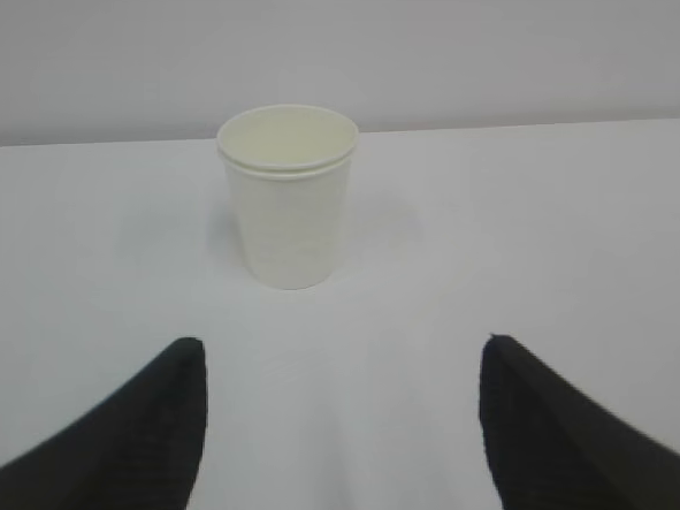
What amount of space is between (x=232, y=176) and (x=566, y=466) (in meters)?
0.23

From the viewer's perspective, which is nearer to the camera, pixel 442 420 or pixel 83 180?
pixel 442 420

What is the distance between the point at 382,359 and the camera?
0.932 feet

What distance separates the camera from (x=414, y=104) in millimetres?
501

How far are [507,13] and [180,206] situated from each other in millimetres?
302

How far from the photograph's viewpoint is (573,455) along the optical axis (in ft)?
0.25

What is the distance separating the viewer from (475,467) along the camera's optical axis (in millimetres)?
239

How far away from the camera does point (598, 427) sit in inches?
3.17

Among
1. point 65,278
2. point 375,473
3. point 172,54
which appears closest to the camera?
point 375,473

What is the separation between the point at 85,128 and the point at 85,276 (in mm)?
206

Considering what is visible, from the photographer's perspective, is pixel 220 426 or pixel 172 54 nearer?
pixel 220 426

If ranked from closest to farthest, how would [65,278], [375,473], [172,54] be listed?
[375,473], [65,278], [172,54]

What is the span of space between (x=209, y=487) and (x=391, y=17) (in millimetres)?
367

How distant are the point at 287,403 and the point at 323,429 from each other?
2.2 cm

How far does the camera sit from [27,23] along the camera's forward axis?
41.6 centimetres

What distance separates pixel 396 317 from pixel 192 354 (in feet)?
0.69

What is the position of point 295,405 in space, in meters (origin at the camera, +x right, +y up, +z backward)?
(-0.020, -0.068, -0.261)

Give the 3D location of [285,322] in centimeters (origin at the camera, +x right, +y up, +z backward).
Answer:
(-2.9, -3.6, -30.3)

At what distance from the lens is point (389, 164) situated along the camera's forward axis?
44.2 cm

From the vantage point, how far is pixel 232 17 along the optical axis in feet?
1.42

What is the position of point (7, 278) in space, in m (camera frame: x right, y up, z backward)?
(-0.189, -0.013, -0.324)

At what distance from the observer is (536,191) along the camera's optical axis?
1.357 ft
